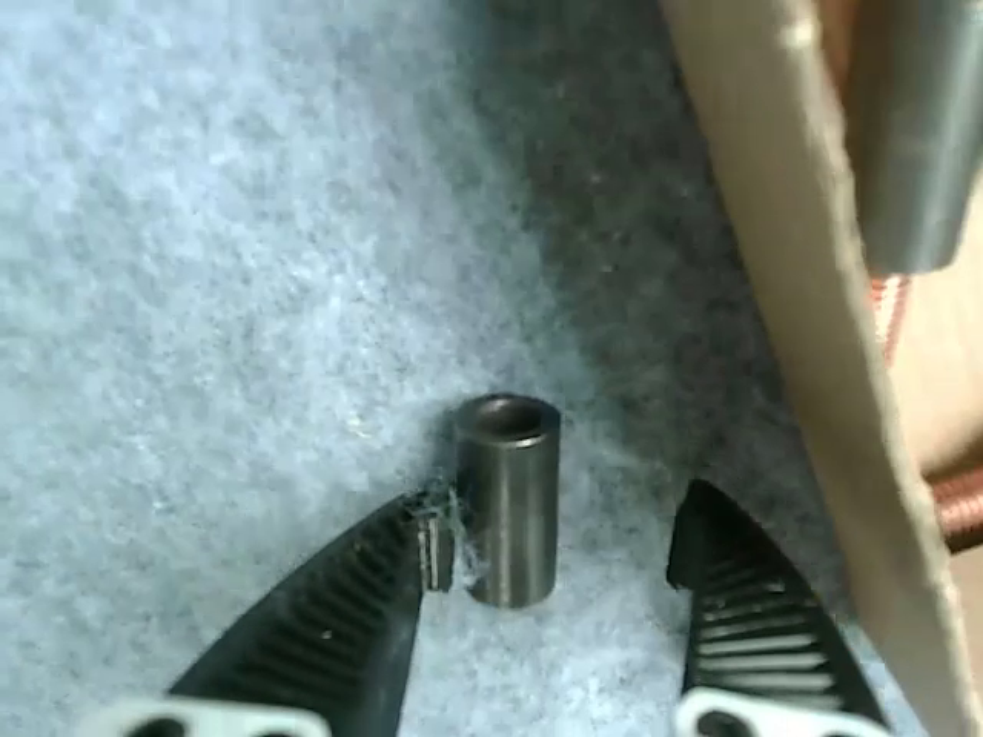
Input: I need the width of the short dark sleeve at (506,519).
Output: Approximately 0.016 metres
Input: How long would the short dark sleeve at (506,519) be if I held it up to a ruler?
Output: Approximately 0.036 metres
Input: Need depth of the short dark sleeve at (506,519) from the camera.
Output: Approximately 0.110 metres
